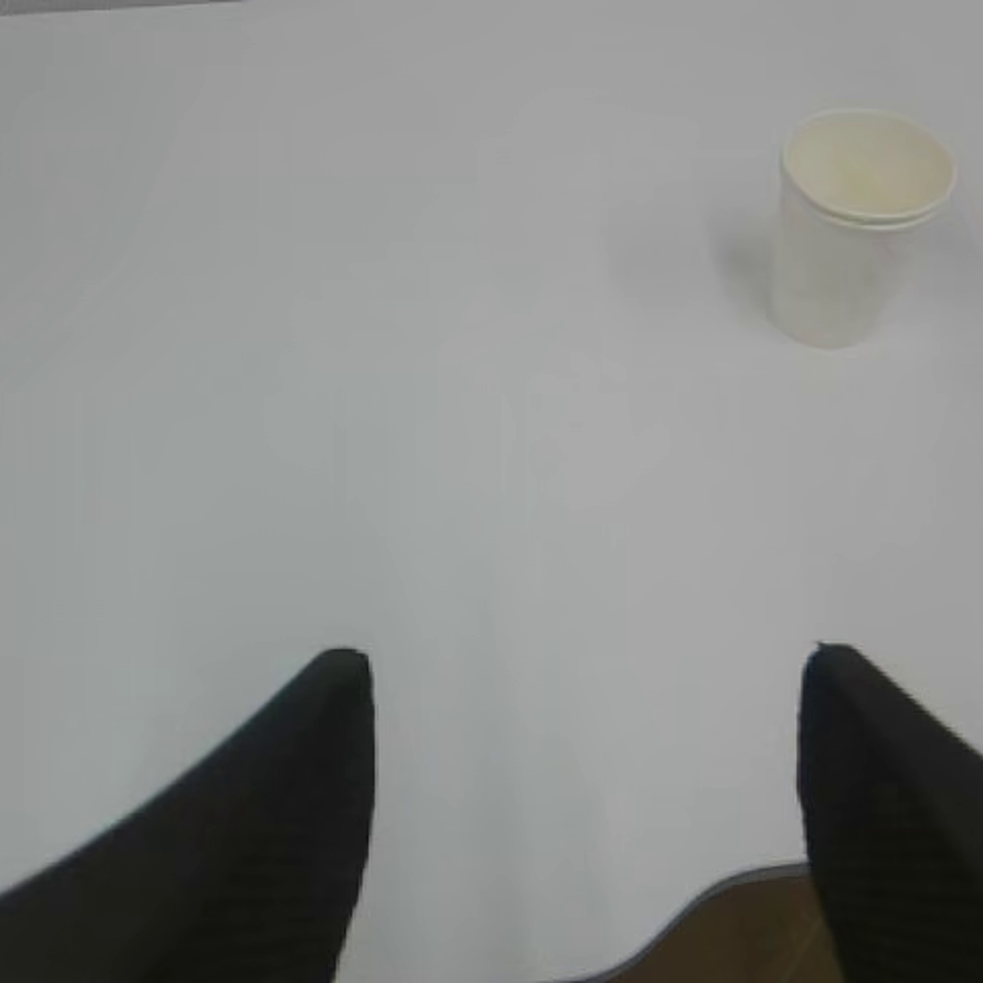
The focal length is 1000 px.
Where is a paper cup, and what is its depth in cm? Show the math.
Pixel: (857, 228)
Edges: (781, 188), (905, 261)
Apparent size = sqrt((905 - 781)^2 + (261 - 188)^2) = 144 px
Actual size ≈ 6.1 cm
Distance = focal length * actual size / apparent size = 1000 * 6.1 / 144 = 42.4 cm
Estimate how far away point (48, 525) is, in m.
0.41
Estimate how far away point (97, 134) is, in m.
0.56
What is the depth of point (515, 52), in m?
0.62
